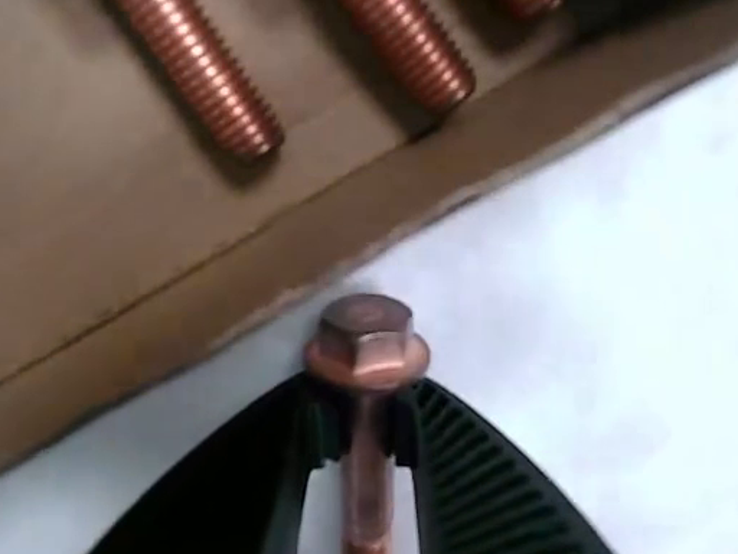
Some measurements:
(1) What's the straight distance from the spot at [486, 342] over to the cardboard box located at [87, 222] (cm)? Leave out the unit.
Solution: 7.0
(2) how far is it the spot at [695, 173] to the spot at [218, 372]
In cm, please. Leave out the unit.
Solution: 8.8
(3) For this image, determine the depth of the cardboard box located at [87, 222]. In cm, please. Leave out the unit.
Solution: 10.8
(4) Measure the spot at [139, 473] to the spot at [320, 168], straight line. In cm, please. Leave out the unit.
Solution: 7.0
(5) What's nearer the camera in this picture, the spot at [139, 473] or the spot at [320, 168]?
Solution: spot at [320, 168]
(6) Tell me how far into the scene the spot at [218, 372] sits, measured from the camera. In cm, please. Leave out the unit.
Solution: 11.9
